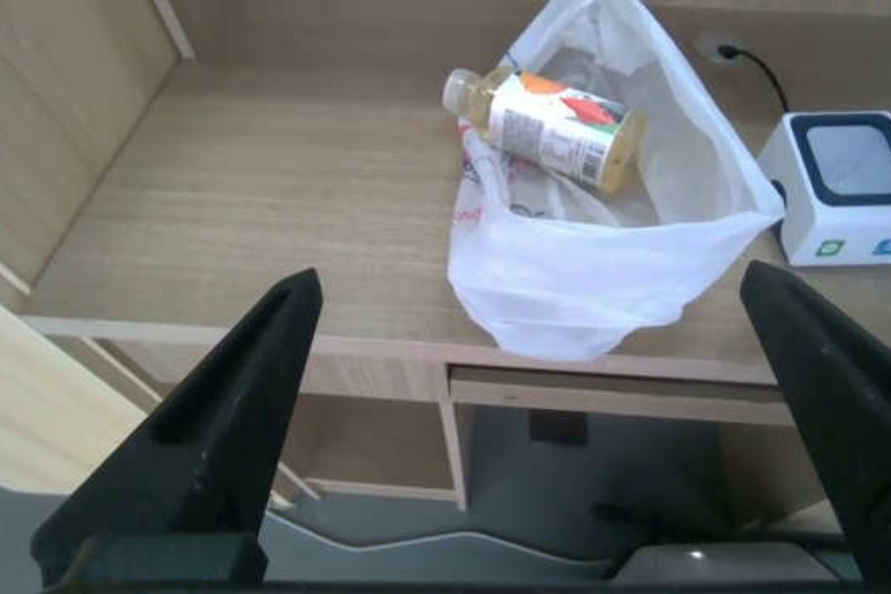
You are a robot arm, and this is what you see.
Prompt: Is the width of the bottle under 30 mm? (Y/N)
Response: N

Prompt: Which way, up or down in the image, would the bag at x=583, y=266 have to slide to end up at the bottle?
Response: up

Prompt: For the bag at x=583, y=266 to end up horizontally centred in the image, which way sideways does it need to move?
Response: left

